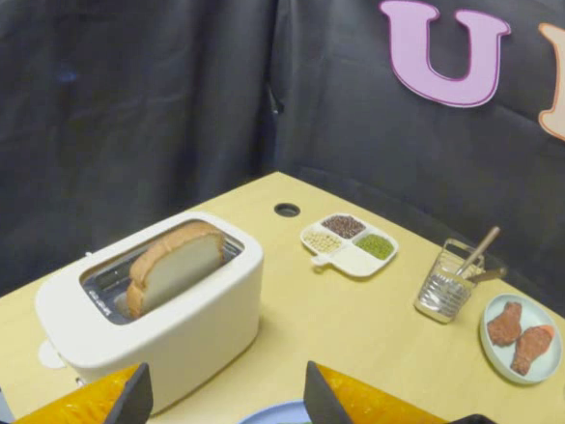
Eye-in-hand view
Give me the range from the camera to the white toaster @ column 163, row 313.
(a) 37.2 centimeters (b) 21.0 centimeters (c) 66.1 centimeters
b
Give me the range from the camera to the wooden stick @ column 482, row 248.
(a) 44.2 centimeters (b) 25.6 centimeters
a
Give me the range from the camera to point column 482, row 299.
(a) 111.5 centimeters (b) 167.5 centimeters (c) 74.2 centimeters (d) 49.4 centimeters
d
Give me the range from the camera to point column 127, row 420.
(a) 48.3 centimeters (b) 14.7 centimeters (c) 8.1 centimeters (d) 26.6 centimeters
c
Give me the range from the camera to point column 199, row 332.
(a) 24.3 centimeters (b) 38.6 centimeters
a
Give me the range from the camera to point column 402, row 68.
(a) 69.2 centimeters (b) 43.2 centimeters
a
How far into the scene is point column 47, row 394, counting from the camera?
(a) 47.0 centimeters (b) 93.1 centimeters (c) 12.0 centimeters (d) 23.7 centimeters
d
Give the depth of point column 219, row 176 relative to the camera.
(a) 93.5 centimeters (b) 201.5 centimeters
a
